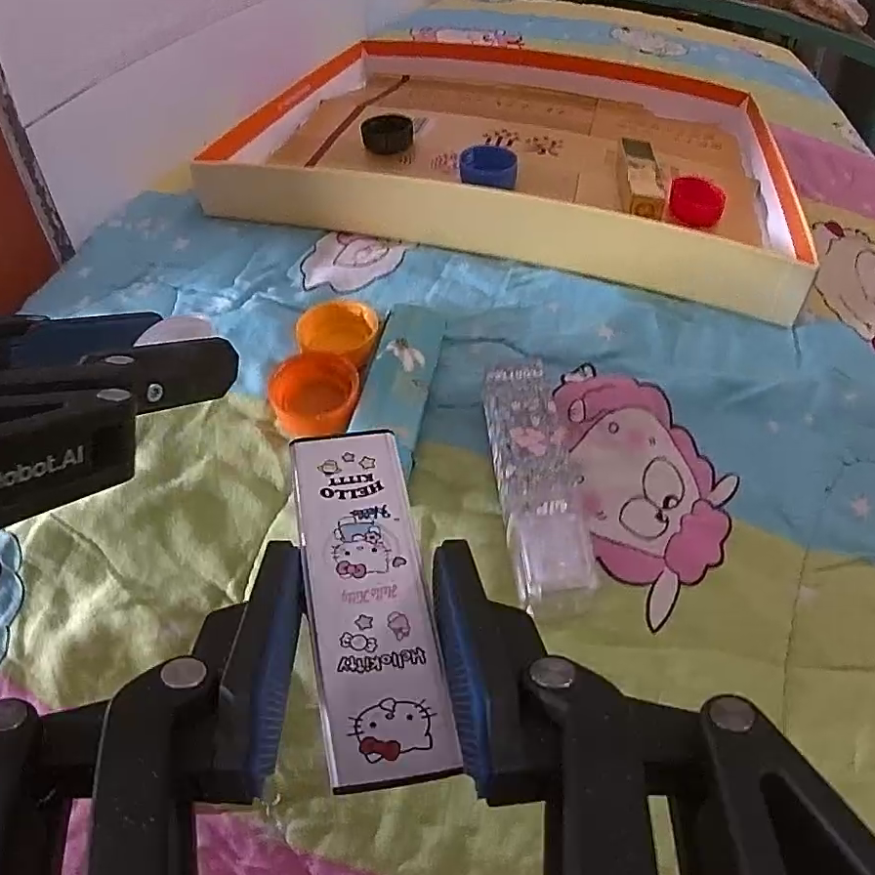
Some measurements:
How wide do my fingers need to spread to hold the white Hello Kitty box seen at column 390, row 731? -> approximately 2.3 centimeters
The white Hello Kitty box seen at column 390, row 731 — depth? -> approximately 9.6 centimeters
